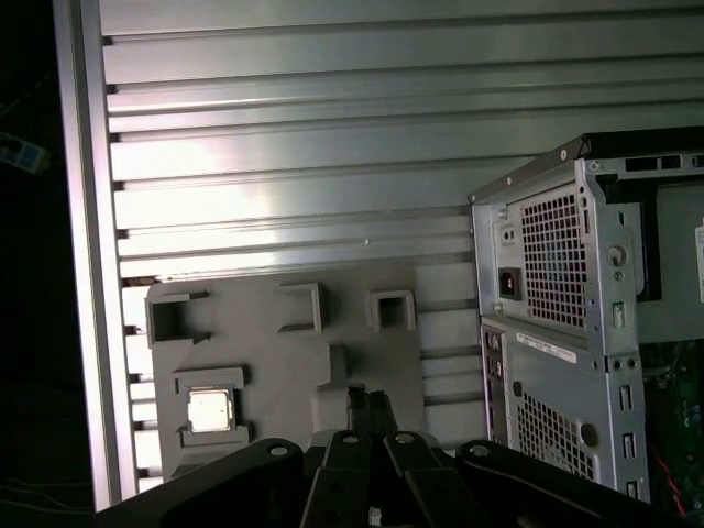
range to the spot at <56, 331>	45.9 in
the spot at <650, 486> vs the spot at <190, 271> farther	the spot at <190, 271>
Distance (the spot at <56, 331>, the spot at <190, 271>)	41.5 in
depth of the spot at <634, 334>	7.7 in
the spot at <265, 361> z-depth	14.0 in
